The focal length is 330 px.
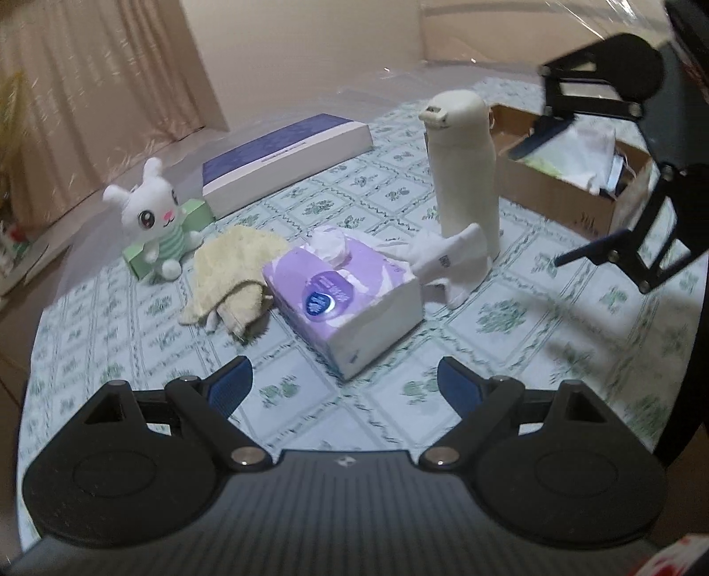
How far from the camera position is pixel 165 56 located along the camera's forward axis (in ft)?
4.438

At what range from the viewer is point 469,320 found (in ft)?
0.969

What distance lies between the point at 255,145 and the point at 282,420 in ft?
2.166

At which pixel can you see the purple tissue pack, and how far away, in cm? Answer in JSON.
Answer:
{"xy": [343, 294], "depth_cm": 26.2}

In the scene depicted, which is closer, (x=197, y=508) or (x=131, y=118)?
(x=197, y=508)

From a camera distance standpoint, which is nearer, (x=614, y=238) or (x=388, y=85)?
(x=614, y=238)

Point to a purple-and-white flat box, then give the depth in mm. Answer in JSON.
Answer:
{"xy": [283, 158], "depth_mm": 589}

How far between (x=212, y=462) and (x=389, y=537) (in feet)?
0.123

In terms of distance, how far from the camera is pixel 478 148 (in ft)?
0.858

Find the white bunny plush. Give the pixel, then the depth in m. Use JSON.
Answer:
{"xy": [152, 217], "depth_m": 0.431}

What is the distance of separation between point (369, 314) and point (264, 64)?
1368 millimetres

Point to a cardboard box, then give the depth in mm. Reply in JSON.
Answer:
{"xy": [559, 194], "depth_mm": 328}

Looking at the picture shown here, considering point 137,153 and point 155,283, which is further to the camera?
point 137,153

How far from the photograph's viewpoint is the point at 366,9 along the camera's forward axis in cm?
123.8

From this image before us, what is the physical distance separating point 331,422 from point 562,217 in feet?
1.154

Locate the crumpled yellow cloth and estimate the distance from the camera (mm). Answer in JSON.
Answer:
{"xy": [231, 274], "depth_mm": 375}

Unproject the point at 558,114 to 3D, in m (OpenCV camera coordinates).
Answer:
(0.136, -0.107, 0.160)

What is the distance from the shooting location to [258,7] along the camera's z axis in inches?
39.76

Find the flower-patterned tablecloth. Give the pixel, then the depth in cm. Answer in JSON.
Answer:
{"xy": [132, 310], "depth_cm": 44.6}

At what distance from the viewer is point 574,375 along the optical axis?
0.722ft

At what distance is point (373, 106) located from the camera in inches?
35.99

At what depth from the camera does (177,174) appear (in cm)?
94.8

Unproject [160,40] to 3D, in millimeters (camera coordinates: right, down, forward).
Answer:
(-1058, -1370, 1279)
